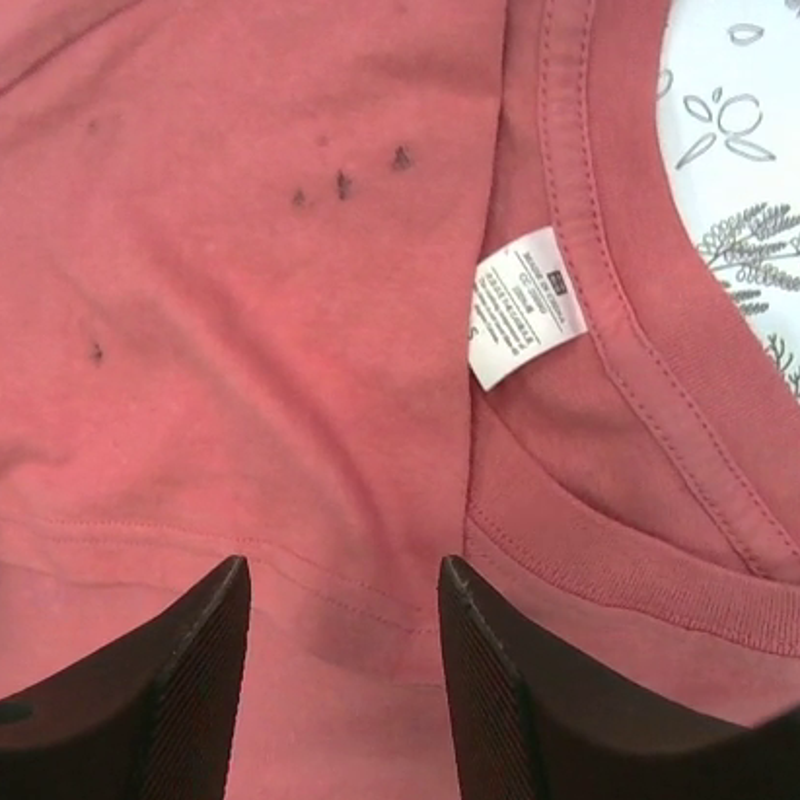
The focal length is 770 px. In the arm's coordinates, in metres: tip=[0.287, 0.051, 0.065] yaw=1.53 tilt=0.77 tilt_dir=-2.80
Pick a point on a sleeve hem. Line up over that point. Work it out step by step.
Sleeve hem: at (370, 594)
Where the gripper would land: (409, 521)
Offset right in the picture ≈ -0.010 m
Offset up in the picture ≈ -0.020 m
Picture right, in the arm's axes = (cos(yaw), sin(yaw)) = (cos(1.53), sin(1.53)) = (0.041, 0.999)
Picture up, in the arm's axes = (-sin(yaw), cos(yaw)) = (-0.999, 0.041)
Move = offset right × picture right + offset up × picture up = -0.010 × (0.041, 0.999) + (-0.020) × (-0.999, 0.041) = (0.020, -0.011) m
Goal = tip + move = (0.287, 0.051) + (0.020, -0.011) = (0.307, 0.040) m
Length of the move = √(0.020² + (-0.011)²) = 0.023 m
Lined up before moving (within 0.02 m)? 0.023 ≥ 0.02, so no
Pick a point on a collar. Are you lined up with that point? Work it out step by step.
Collar: at (662, 450)
Where the gripper would land: (409, 521)
Offset right in the picture ≈ 0.059 m
Offset up in the picture ≈ 0.020 m
Picture right, in the arm's axes = (cos(yaw), sin(yaw)) = (cos(1.53), sin(1.53)) = (0.041, 0.999)
Picture up, in the arm's axes = (-sin(yaw), cos(yaw)) = (-0.999, 0.041)
Move = offset right × picture right + offset up × picture up = 0.059 × (0.041, 0.999) + 0.020 × (-0.999, 0.041) = (-0.018, 0.060) m
Goal = tip + move = (0.287, 0.051) + (-0.018, 0.060) = (0.269, 0.111) m
Length of the move = √((-0.018)² + 0.060²) = 0.063 m
Lined up (within 0.02 m)? 0.063 ≥ 0.02, so no
